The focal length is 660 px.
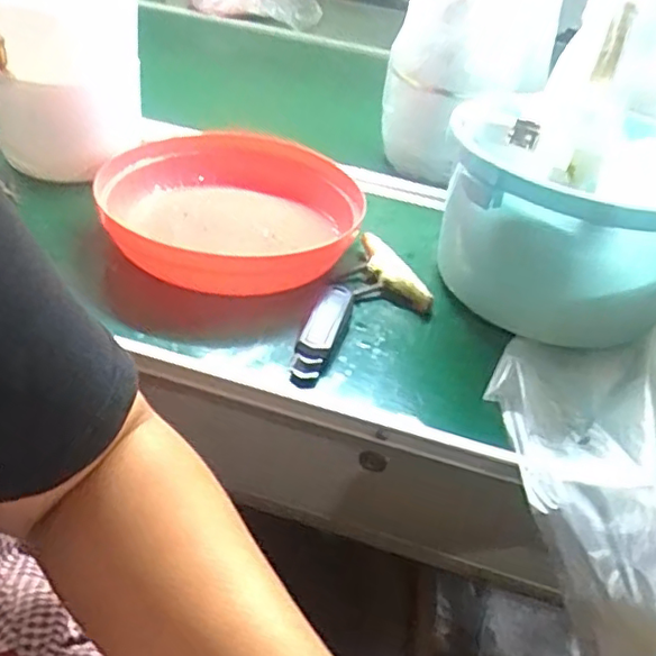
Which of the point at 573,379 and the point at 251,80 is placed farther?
the point at 251,80

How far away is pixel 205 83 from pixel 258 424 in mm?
699

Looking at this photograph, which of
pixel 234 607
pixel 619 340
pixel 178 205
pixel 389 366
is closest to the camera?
pixel 234 607

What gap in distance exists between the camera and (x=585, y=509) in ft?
1.253

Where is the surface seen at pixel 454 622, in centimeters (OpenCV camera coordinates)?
(15.3, 35.8, 80.4)

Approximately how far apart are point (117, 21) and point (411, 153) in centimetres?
29.1

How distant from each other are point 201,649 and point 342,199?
0.398 meters

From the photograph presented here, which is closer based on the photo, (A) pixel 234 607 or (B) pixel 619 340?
(A) pixel 234 607

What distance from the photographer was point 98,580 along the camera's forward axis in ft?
0.966

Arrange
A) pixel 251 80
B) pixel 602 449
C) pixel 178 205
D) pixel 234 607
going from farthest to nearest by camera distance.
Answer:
pixel 251 80 → pixel 178 205 → pixel 602 449 → pixel 234 607

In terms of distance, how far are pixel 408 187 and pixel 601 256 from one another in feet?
0.791

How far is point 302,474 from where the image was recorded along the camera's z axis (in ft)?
1.667

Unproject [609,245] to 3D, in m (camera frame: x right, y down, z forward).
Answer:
(0.184, -0.054, 0.432)

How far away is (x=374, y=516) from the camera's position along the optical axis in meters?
0.513

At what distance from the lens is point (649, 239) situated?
42.4 centimetres

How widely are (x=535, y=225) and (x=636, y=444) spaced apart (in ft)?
0.498

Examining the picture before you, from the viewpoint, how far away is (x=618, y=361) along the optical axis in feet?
1.626

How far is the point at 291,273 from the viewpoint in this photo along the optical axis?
0.477 meters

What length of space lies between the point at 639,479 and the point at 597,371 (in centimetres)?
10.7

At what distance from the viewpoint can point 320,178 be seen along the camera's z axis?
580 mm

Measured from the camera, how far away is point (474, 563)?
1.671ft

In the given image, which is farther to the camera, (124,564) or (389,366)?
(389,366)

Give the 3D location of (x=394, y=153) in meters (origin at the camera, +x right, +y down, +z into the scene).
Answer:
(0.068, -0.178, 0.675)
